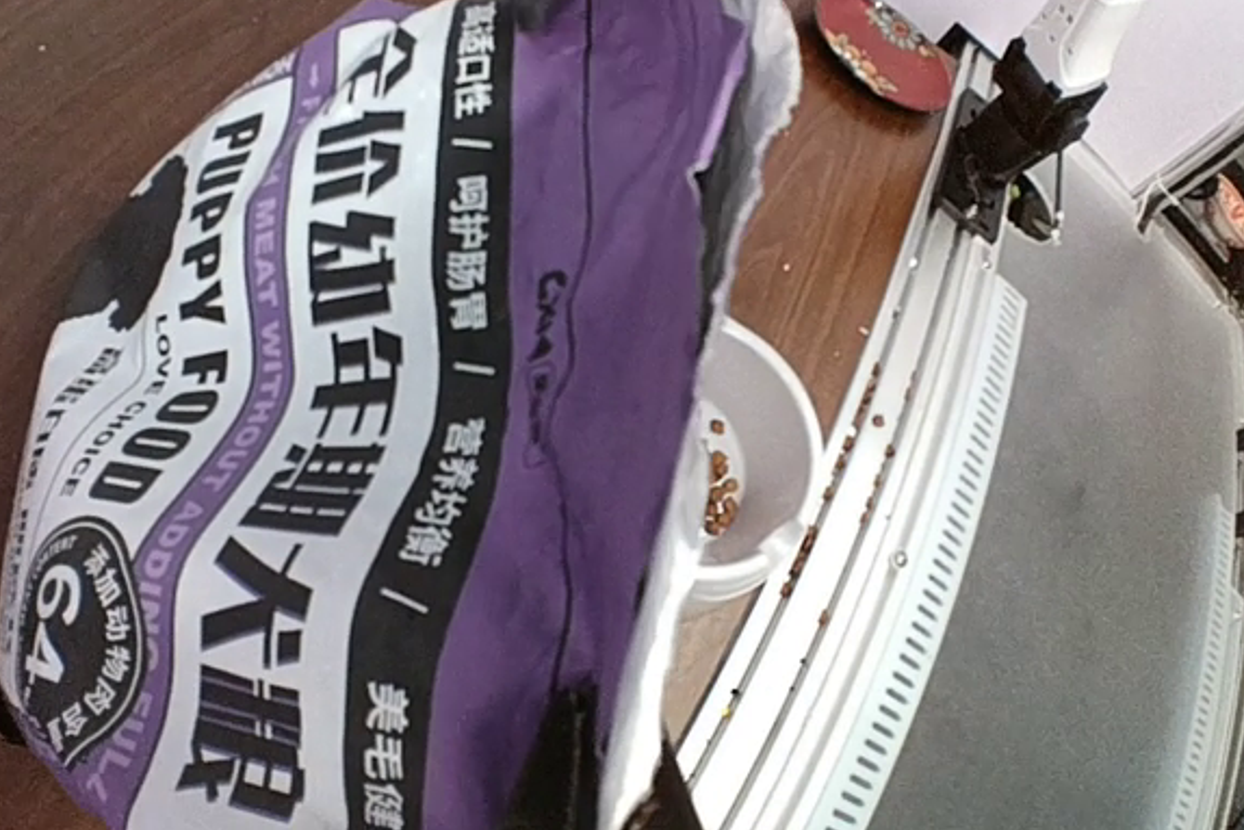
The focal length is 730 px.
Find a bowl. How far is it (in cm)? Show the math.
Position in the image: (750, 386)
Endpoints: (753, 591), (765, 342)
Apparent size = sqrt((765 - 753)^2 + (591 - 342)^2) = 249 px
Actual size ≈ 12.7 cm
Distance from the camera = focal length * actual size / apparent size = 730 * 12.7 / 249 = 37.2 cm
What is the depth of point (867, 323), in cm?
47.2
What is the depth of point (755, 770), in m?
0.327
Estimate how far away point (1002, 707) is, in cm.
38.1
